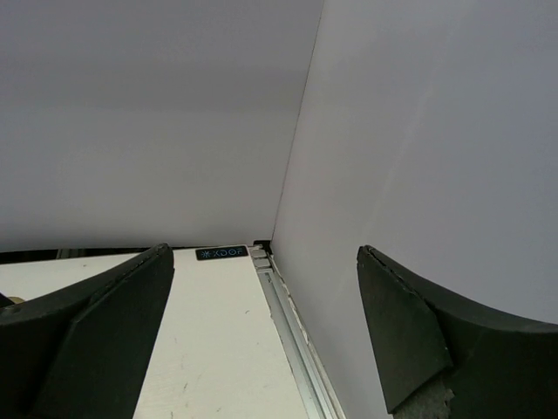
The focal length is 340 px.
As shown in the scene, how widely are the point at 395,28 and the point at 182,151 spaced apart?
15.17 inches

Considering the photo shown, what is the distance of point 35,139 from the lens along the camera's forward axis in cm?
52.7

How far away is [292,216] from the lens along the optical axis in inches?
26.56

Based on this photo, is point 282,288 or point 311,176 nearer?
point 311,176

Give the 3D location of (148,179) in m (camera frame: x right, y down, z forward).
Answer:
(-0.238, -0.064, 0.619)

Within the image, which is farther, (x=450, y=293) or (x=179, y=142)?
(x=179, y=142)

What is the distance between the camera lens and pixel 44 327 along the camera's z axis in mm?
69

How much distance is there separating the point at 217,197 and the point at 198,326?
24.5 cm

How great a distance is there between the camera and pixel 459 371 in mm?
66

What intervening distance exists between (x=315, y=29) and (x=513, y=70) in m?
0.336

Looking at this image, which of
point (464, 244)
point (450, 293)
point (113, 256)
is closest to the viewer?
point (450, 293)

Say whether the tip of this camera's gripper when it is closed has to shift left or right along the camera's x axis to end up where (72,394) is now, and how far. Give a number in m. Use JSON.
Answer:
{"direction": "left", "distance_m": 0.042}

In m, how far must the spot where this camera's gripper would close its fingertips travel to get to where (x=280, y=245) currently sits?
0.601

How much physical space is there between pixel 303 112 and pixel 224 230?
0.301m

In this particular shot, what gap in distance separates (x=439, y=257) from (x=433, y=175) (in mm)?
85

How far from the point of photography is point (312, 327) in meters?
0.633

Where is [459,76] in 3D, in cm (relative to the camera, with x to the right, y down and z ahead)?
(16.9, -12.9, 31.5)

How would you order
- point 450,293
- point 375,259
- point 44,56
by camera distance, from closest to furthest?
1. point 450,293
2. point 375,259
3. point 44,56

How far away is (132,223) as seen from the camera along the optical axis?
67.2 cm

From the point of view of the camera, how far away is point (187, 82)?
530 millimetres

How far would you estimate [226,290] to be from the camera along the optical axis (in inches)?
25.75

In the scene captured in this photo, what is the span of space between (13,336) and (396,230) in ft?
1.297

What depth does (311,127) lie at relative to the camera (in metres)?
0.577

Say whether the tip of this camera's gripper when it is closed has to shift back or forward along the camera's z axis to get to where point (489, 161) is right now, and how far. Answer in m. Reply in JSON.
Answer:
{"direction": "forward", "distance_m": 0.146}

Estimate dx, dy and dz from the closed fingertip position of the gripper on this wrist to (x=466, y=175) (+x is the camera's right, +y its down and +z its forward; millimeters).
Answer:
(182, -54, 167)

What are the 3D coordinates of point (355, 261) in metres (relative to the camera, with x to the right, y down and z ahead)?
(0.109, 0.067, 0.492)

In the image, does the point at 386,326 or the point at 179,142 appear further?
the point at 179,142
